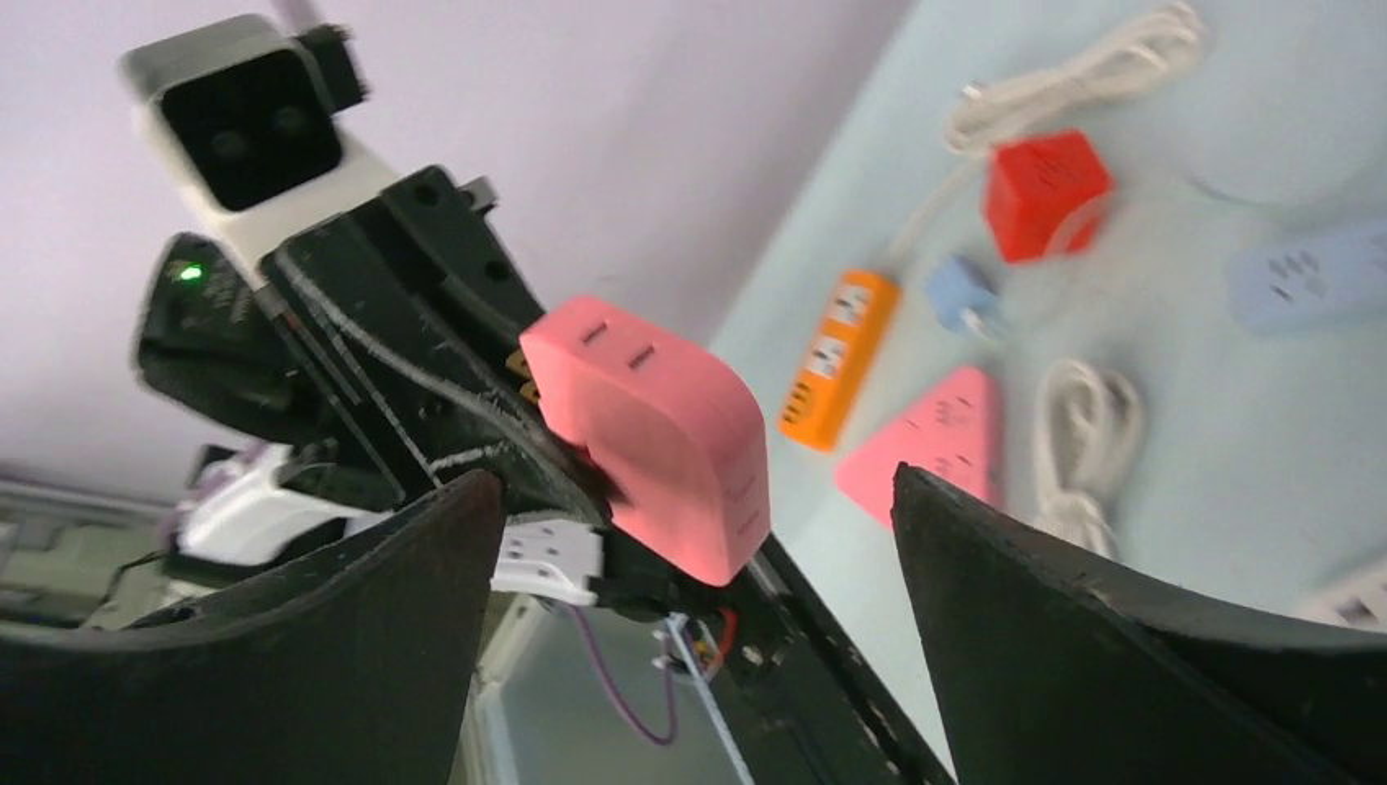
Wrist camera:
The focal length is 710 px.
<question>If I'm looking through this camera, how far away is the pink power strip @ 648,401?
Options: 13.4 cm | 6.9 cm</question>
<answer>13.4 cm</answer>
